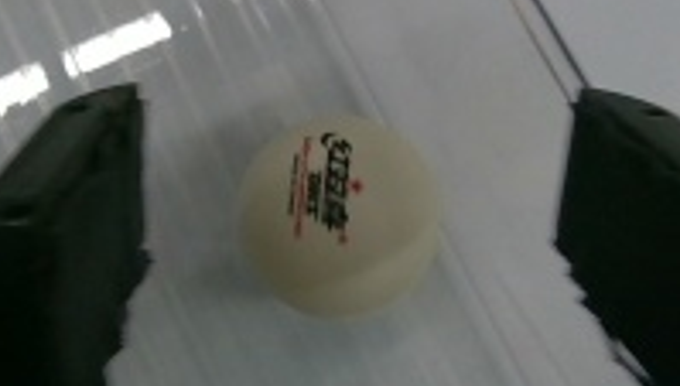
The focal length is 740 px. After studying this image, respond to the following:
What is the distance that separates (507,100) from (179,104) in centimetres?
8.0

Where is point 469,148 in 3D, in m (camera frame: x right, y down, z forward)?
(0.031, -0.011, 0.181)

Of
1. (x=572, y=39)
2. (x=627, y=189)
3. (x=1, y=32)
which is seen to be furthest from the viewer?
(x=572, y=39)

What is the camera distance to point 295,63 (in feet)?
0.57

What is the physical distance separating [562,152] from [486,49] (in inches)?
1.22

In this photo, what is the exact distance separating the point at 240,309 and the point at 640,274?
0.10 m

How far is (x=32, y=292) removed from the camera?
70 mm

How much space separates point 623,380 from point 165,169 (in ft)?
0.38

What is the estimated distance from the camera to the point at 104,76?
0.549 feet

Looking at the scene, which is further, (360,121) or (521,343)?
(521,343)

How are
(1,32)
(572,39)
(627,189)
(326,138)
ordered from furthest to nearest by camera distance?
(572,39) > (1,32) > (326,138) > (627,189)

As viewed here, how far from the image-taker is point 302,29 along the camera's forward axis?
0.580 ft

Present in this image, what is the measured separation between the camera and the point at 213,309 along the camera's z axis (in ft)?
0.54

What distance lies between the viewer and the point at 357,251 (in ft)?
0.47

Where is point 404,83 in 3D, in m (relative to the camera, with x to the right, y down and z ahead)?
(0.016, -0.027, 0.180)

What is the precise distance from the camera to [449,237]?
17.7cm

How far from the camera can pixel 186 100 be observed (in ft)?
0.56

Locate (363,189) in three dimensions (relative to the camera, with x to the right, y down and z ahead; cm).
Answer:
(0.4, -0.1, 14.4)

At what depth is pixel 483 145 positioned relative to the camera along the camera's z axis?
0.18 m

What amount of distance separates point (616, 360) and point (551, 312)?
0.67 inches

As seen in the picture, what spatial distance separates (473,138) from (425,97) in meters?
0.01

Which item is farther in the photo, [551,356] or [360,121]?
[551,356]

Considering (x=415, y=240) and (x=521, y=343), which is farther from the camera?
(x=521, y=343)
